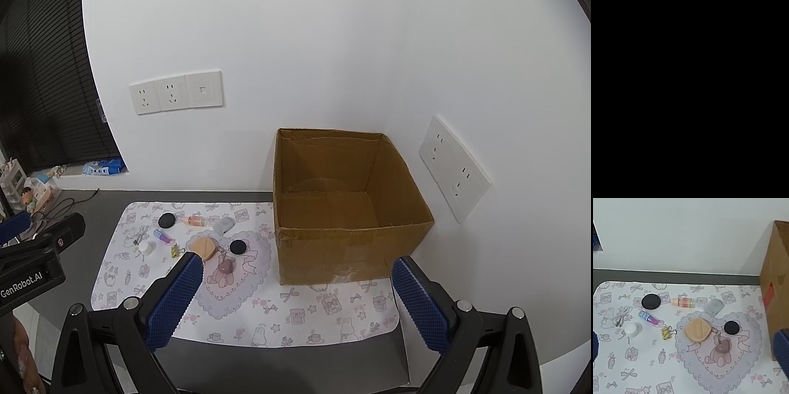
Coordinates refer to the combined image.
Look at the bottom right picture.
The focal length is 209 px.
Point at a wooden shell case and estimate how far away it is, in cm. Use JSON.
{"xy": [696, 330], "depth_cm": 51.0}
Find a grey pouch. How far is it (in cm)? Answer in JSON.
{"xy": [714, 307], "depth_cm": 56.4}
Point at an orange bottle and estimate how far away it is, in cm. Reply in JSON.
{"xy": [684, 302], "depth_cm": 57.3}
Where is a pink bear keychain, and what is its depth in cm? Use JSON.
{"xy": [722, 346], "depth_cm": 49.2}
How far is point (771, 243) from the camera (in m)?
0.518
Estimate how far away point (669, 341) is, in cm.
50.8
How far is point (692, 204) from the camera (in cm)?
49.6
